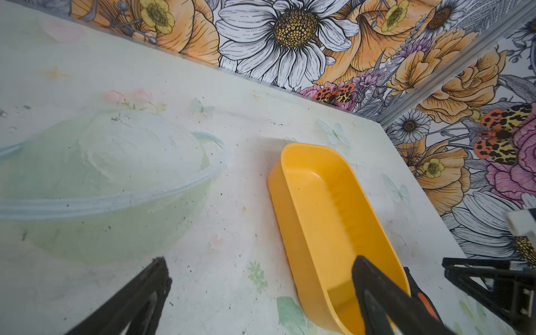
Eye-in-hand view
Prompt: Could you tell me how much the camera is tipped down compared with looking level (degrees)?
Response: 46

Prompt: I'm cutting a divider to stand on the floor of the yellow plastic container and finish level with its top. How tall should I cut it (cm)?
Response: 6.2

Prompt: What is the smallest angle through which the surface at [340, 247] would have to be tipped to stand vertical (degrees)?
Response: 89

